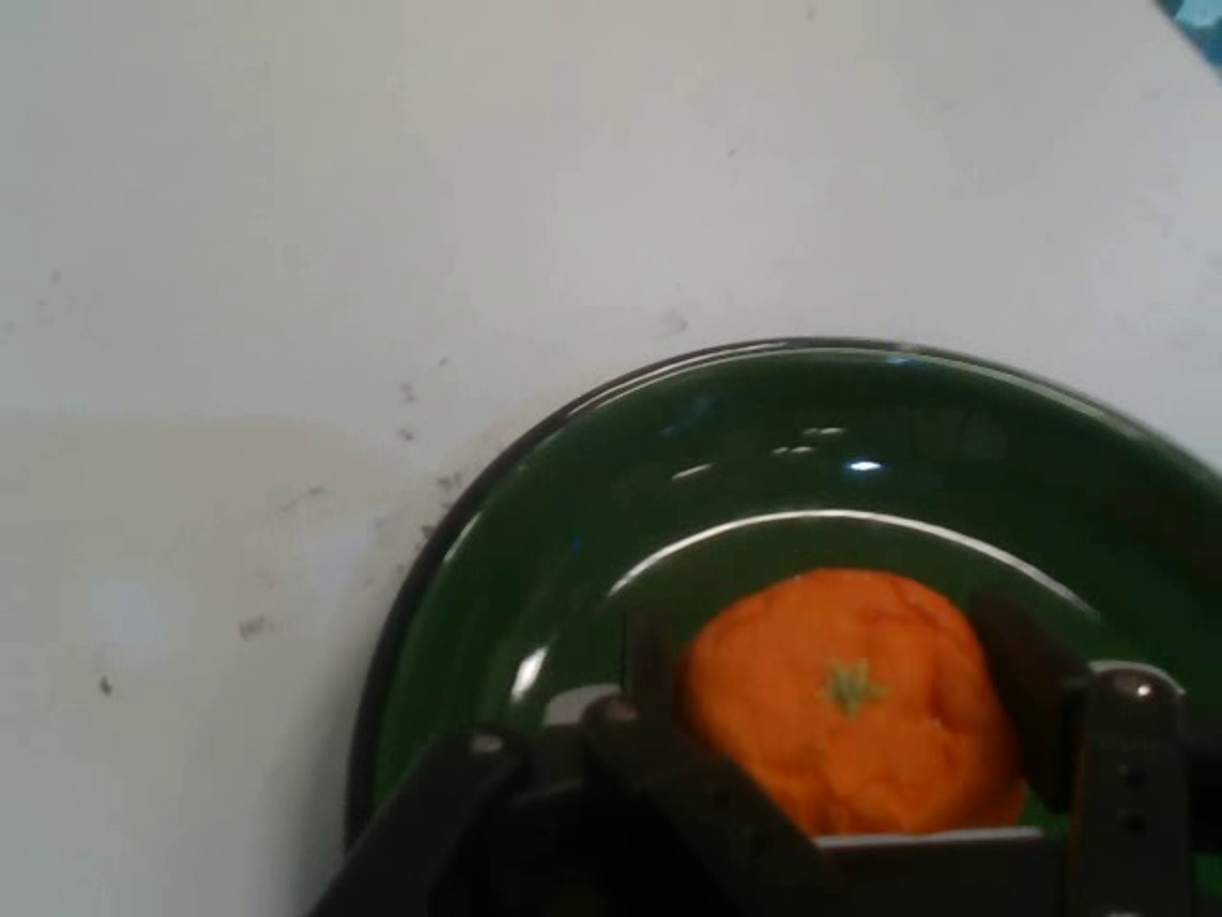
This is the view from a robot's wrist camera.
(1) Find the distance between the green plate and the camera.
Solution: The green plate has a depth from the camera of 0.28 m.
